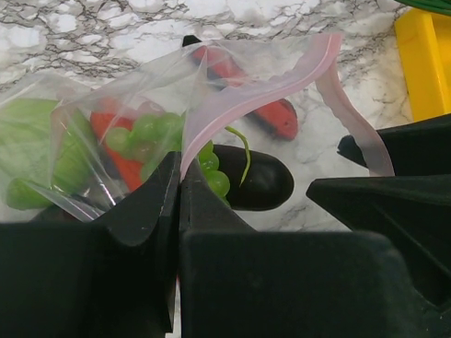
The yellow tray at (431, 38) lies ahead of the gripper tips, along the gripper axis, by 237mm.
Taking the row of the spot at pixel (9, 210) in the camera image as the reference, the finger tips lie above it.
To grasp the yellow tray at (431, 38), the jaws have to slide right.
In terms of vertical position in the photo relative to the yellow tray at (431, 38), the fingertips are further down.
